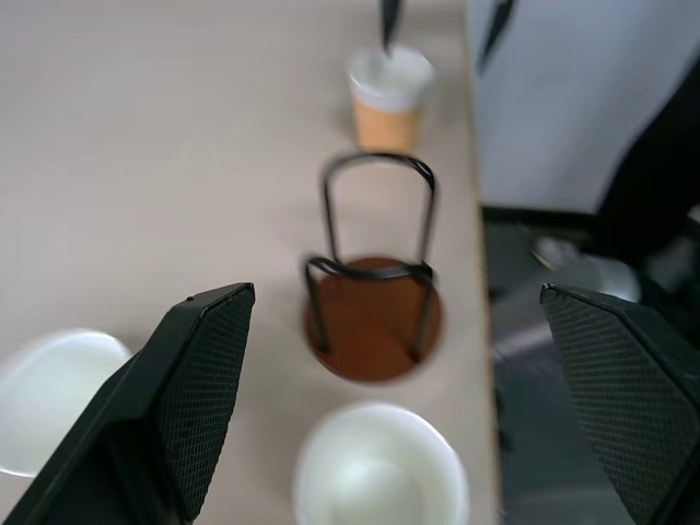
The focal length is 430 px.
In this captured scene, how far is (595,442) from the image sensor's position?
82 mm

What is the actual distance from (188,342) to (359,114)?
0.371 metres

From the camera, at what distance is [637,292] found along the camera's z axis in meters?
0.441

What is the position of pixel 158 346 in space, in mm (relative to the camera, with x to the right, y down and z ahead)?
(-31, 13, 69)

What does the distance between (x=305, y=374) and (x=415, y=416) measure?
4.61 inches

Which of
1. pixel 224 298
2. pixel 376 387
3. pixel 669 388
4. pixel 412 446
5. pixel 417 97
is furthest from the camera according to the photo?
pixel 417 97

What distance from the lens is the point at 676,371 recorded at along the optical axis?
64 millimetres

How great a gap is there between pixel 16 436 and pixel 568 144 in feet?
3.225

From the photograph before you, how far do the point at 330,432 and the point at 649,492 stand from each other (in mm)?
167

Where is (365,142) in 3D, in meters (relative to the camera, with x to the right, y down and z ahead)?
(0.015, -0.120, 0.424)

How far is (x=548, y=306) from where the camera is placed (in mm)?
104

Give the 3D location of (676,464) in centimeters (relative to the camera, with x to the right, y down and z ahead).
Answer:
(4.8, 2.9, 6.2)

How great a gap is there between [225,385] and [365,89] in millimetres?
337

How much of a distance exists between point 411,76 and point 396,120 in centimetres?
4.6

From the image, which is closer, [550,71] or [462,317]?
[462,317]

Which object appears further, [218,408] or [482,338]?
[482,338]

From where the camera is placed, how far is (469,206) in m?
0.387

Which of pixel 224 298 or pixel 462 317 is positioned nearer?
pixel 224 298

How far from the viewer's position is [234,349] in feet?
0.298

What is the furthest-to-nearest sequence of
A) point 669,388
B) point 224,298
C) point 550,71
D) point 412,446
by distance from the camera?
1. point 550,71
2. point 412,446
3. point 224,298
4. point 669,388

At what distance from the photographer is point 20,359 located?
0.767ft

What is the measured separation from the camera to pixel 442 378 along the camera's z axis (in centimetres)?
30.3

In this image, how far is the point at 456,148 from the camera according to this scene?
16.87 inches
